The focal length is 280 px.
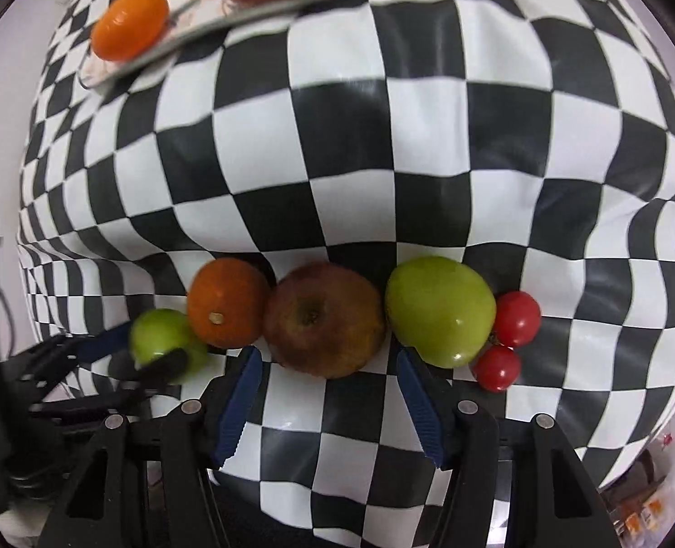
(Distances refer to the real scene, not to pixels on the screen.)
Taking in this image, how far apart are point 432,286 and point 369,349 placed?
4.4 centimetres

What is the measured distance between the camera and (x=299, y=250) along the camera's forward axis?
0.158 meters

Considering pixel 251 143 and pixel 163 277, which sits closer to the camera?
pixel 251 143

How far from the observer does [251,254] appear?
164mm

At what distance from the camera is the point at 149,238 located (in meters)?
0.152

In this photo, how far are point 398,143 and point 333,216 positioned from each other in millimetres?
51

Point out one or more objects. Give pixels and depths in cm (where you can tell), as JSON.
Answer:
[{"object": "grey-rimmed tray", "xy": [239, 15]}, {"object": "red-brown apple", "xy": [324, 321], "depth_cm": 12.9}, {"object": "orange fruit", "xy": [131, 24]}, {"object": "bigger green apple", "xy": [439, 310], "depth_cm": 12.1}]

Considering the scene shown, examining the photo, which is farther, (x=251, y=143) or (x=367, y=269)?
(x=367, y=269)

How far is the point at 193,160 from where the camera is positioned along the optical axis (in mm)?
111

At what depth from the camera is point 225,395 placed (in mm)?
82

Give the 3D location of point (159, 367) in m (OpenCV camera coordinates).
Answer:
(-0.097, 0.051, 0.124)

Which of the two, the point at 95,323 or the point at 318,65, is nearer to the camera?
the point at 318,65

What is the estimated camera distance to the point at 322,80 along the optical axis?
8.9cm

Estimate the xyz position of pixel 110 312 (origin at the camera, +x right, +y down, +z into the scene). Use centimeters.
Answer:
(-20.5, 3.4, 19.0)

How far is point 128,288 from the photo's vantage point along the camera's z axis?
7.48 inches

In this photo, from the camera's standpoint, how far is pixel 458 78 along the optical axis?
0.272 feet

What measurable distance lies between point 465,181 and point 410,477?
15.5 centimetres

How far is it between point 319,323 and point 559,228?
12.9 centimetres
